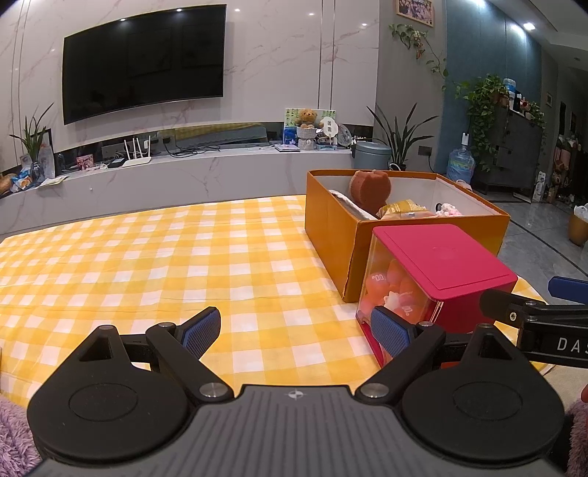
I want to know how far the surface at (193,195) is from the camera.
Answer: Approximately 5.5 feet.
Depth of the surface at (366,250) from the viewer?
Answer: Approximately 1.0 feet.
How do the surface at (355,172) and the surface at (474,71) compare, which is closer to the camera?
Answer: The surface at (355,172).
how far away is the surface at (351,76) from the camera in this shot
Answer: Approximately 5.7 feet.
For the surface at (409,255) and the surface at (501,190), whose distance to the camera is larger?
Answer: The surface at (501,190).
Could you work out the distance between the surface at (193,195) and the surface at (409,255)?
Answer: Approximately 5.5 feet.
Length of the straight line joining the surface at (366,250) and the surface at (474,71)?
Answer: Approximately 9.3 feet.
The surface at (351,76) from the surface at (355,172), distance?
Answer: Approximately 5.7 feet.
